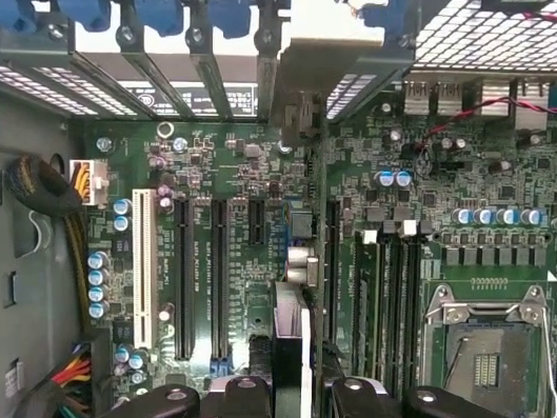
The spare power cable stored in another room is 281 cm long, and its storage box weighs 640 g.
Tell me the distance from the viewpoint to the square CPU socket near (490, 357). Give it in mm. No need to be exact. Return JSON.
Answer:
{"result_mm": 242}
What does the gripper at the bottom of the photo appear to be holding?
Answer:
An upright card, seen edge-on
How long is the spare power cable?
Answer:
The spare power cable is 281 cm long.
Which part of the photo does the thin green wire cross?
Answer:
The wire is red; it crosses the upper right
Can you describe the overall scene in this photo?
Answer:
The photo looks down into an open computer case with a large circuit board inside. Long expansion and memory slots run across the board, with a CPU socket at the lower right and cables along the left. A black gripper reaches in from the bottom near an upright card in the middle.
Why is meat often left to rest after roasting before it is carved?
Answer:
Resting helps the meat keep its juices when it is cut.
